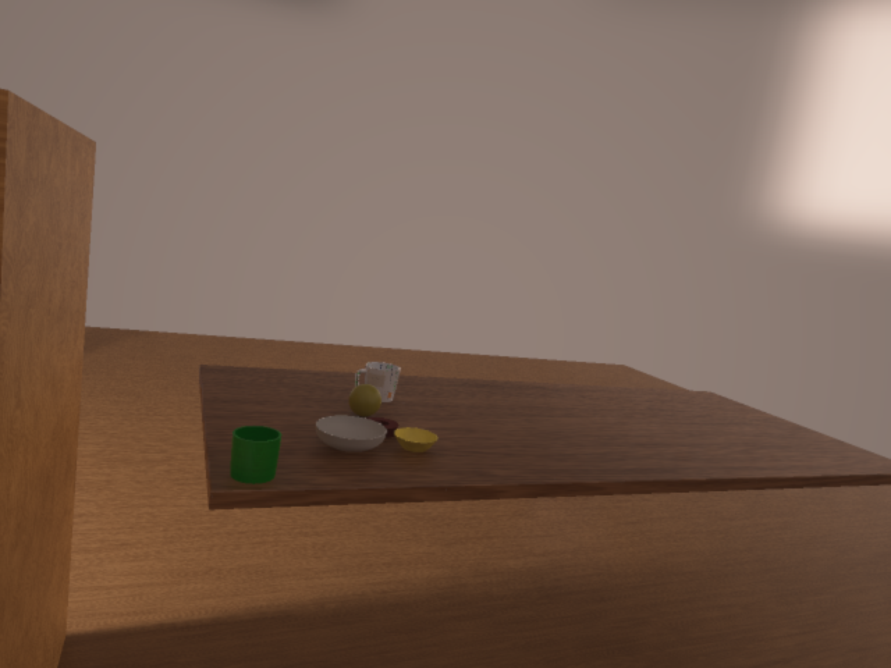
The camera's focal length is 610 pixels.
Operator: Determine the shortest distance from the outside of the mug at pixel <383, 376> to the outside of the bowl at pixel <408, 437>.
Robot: 10in.
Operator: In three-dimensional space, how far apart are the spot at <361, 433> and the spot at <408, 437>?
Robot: 4in.
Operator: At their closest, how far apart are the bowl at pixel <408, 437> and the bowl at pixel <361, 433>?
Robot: 1in.
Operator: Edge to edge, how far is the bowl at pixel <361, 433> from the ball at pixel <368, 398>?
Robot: 4in.
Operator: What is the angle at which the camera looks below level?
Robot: 9°.
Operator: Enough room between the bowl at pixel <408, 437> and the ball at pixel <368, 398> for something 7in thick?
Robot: No.
